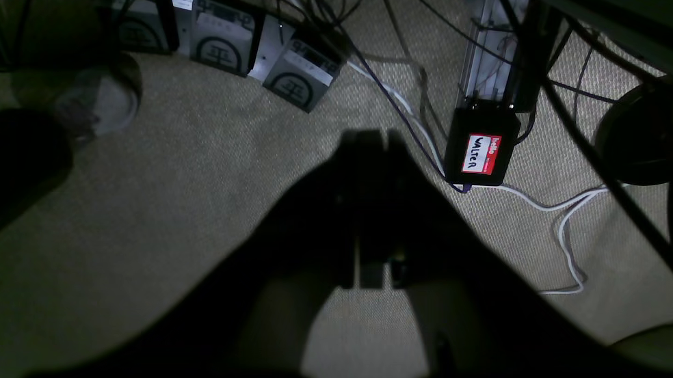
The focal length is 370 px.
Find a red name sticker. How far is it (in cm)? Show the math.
Position in the image: (481, 154)
Opposite edges: (477, 172), (486, 134)
Span in the image = √((486 − 477)² + (172 − 134)²) = 39 px
True span ≈ 6.7 cm
Depth = focal length × true span / span in the image = 370 × 6.7 / 39 = 63.6 cm
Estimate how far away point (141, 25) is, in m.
0.562
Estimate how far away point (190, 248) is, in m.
0.843
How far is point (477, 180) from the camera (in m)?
0.635
